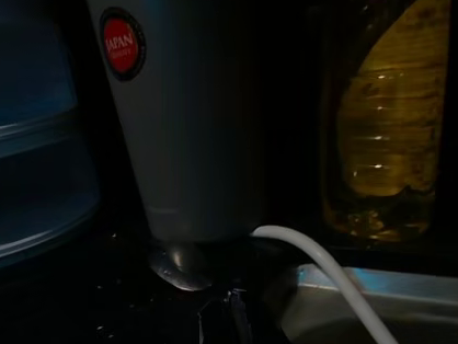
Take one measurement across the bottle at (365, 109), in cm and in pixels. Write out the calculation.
Actual span: about 7.8 cm
Edge pixels: (324, 107), (441, 114)
Apparent span = sqrt((441 - 324)^2 + (114 - 107)^2) = 117 px
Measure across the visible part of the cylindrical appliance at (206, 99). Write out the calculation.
Actual span: about 10.7 cm
Edge pixels: (120, 122), (256, 86)
Apparent span = sqrt((256 - 120)^2 + (122 - 86)^2) = 141 px
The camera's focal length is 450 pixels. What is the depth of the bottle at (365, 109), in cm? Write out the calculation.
Distance from the camera = focal length * actual span / apparent span = 450 * 7.8 / 117 = 30.0 cm
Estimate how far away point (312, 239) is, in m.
0.343
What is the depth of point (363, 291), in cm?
31.3
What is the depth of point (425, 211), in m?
0.316
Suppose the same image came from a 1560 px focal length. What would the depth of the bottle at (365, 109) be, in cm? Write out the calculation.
Distance from the camera = focal length * actual span / apparent span = 1560 * 7.8 / 117 = 104.0 cm
